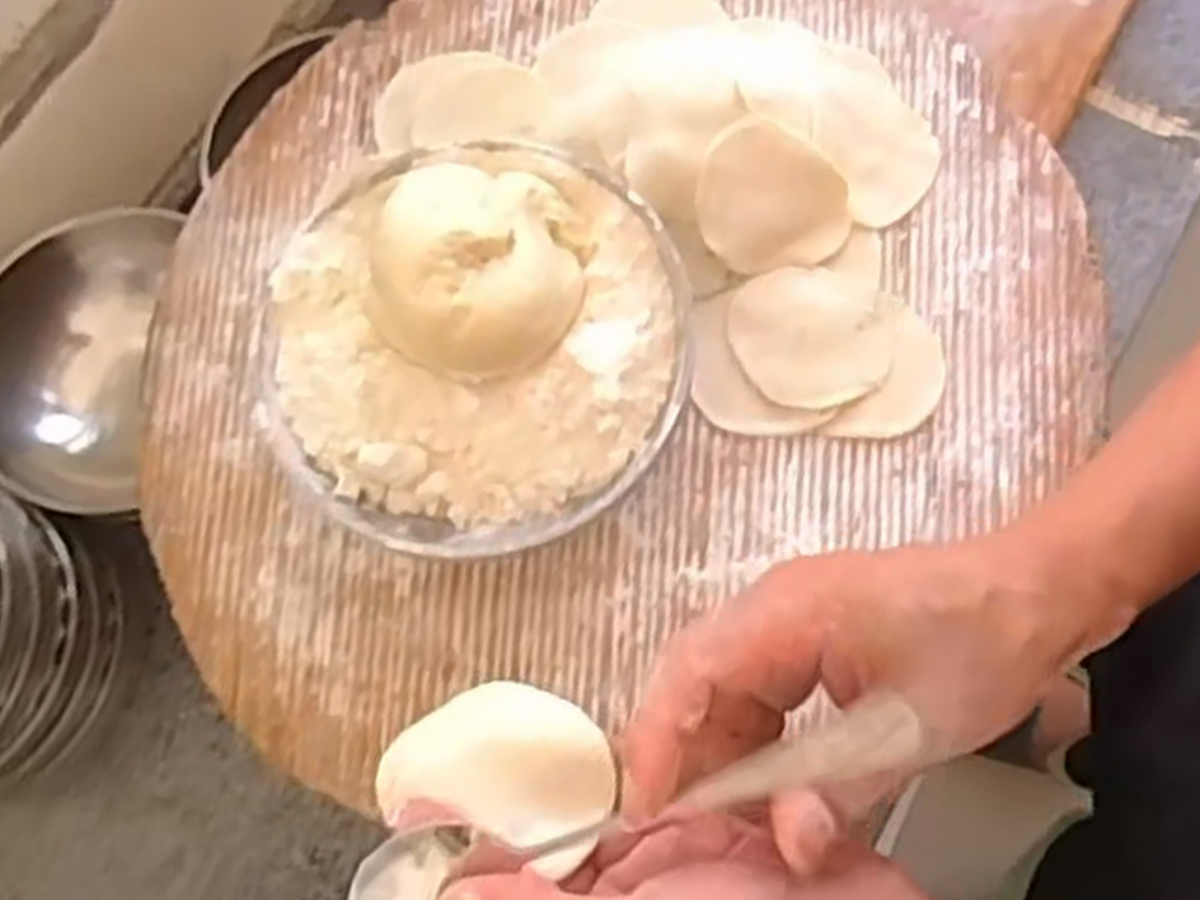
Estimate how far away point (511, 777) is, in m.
0.39
